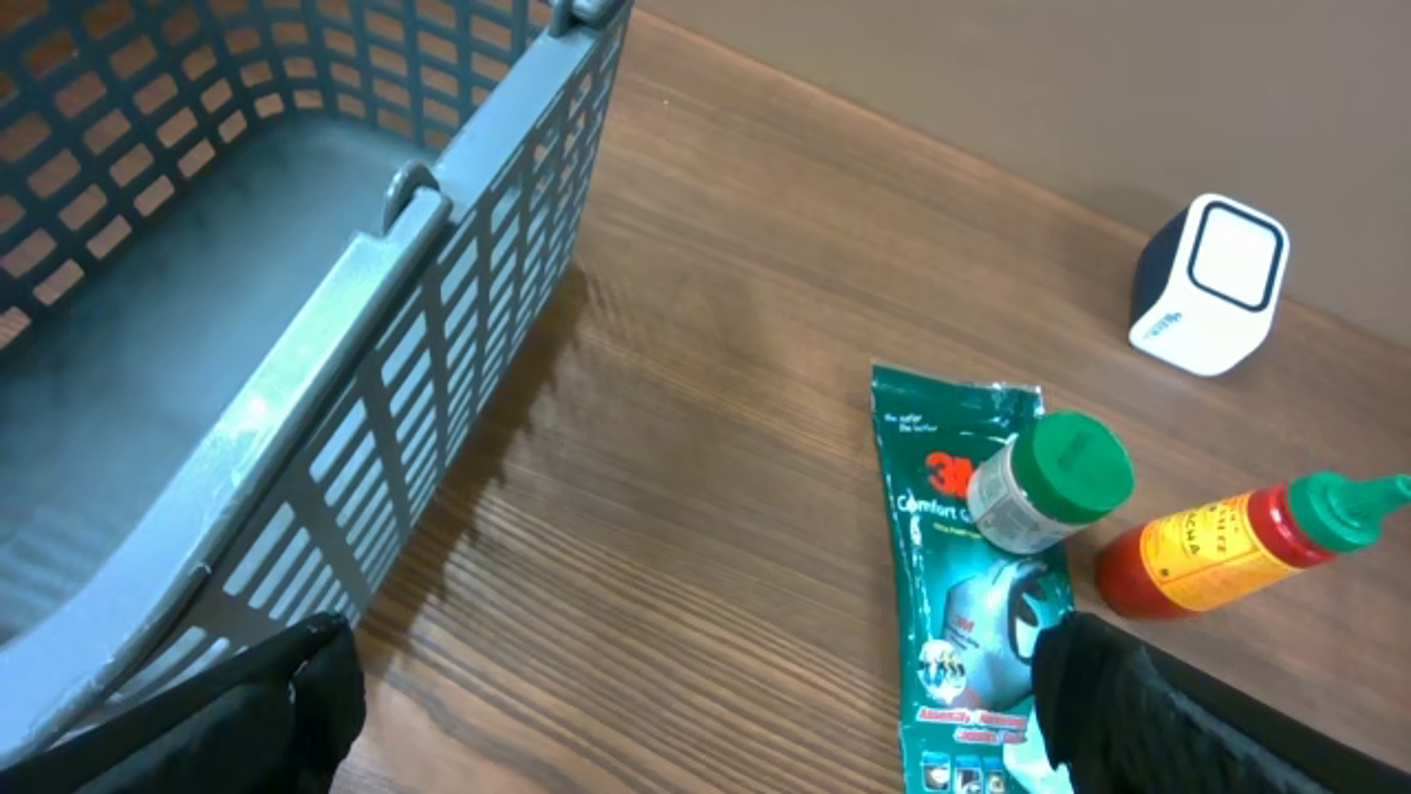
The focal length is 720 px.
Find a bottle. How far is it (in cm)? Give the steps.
Location: (1213, 552)
Edges: (1243, 495), (1270, 584)
Size in the image = √((1270 − 1243)² + (584 − 495)²) = 93 px
Real size ≈ 5.0 cm
Depth = focal length × real size ÷ size in the image = 720 × 5.0 ÷ 93 = 38.7 cm
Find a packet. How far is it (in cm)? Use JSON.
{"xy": [982, 596], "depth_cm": 44.9}
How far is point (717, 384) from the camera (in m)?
0.503
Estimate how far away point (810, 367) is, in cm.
52.7
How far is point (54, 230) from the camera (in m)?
0.386
